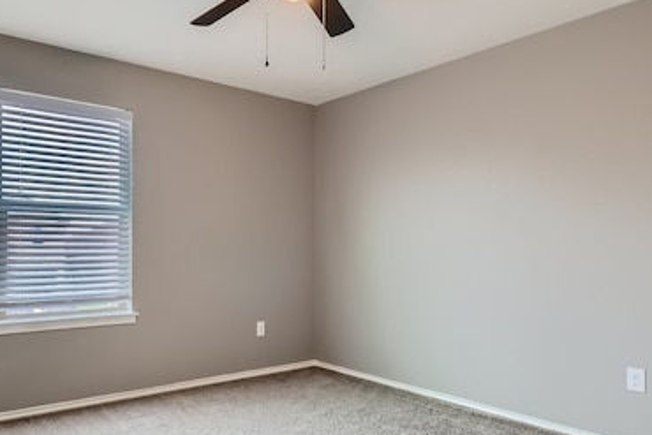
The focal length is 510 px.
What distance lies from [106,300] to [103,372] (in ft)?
1.60

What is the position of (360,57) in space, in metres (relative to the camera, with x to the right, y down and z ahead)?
(0.19, -1.05, 3.56)

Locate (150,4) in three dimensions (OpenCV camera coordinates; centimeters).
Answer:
(-93, -111, 265)

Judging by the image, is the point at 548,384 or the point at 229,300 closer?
the point at 548,384

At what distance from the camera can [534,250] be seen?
3.31m

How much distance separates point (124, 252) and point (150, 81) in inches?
48.3

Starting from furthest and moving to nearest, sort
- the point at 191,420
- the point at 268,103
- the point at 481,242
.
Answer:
the point at 268,103 → the point at 481,242 → the point at 191,420

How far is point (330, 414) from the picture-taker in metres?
3.19

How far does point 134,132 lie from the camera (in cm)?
345

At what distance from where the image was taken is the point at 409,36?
326cm

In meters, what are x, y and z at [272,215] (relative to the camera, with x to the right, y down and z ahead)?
(-0.47, -0.01, 4.27)

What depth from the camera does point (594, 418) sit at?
301cm

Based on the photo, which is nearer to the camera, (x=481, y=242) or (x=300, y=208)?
(x=481, y=242)

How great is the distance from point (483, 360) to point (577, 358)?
55cm

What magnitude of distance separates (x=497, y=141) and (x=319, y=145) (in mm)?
1579

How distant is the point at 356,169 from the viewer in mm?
4278

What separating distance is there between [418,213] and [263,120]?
4.79 feet

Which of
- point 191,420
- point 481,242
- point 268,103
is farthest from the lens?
point 268,103

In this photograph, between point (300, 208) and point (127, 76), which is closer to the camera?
point (127, 76)

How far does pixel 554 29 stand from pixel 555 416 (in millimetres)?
2228

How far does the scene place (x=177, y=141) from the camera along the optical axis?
3679mm

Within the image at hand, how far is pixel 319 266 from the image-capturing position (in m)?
4.50

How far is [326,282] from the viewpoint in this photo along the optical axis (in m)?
4.44
